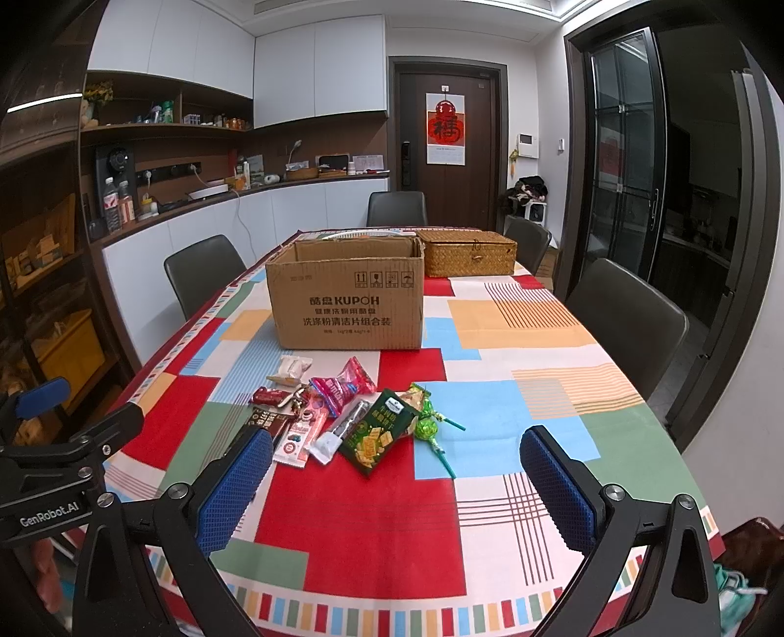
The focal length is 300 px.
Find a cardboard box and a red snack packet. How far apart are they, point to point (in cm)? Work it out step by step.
Cardboard box: pixel (336, 293), depth ≈ 42.2 cm
Red snack packet: pixel (352, 381), depth ≈ 37.5 cm
Offset in the image plane ≈ 12.2 cm
Depth offset = 42.2 − 37.5 = 4.7 cm
Total distance = √(offset in the image plane² + depth offset²) = √(12.2² + 4.7²) = 13.1 cm
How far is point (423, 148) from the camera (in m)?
2.211
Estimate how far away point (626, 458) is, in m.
0.268
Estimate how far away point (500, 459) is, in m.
0.295
